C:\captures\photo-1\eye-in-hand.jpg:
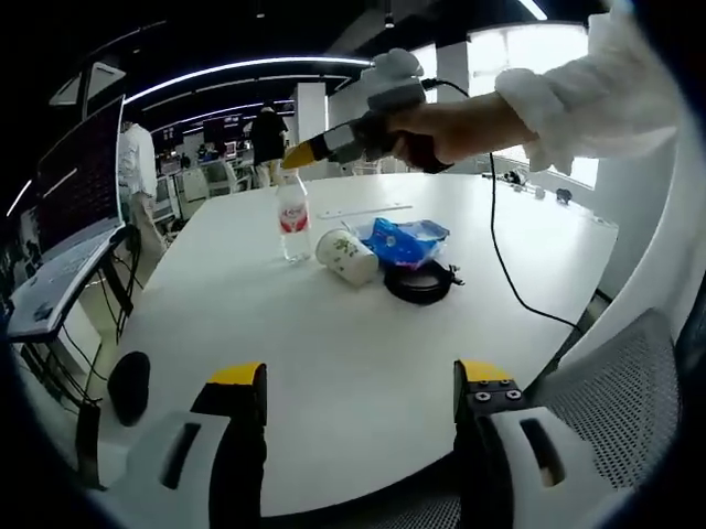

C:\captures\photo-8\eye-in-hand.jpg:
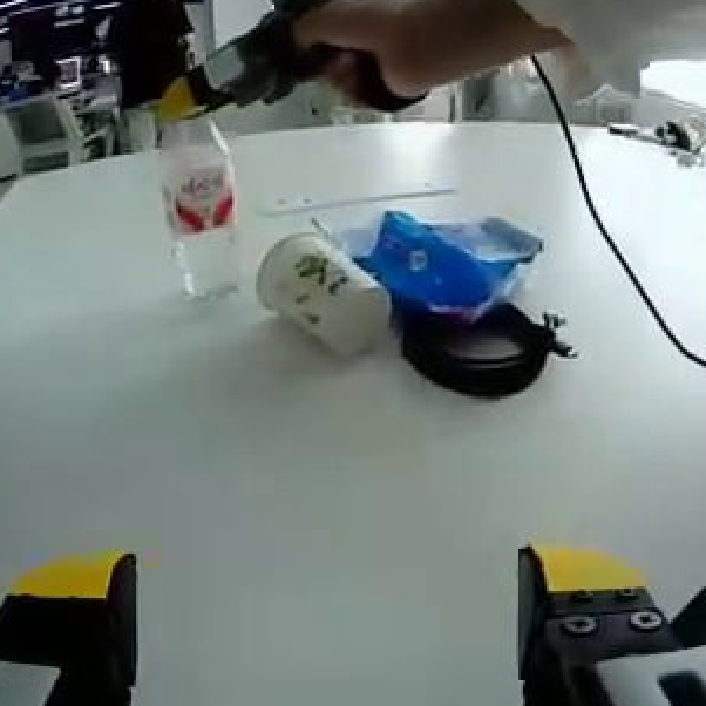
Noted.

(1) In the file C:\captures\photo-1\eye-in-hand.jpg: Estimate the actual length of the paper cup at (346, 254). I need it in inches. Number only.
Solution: 4.1
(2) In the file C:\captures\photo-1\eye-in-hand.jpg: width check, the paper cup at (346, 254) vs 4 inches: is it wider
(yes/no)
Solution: No
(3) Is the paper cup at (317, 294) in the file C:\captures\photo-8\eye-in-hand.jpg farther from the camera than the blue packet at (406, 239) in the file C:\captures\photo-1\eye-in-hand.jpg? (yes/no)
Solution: No
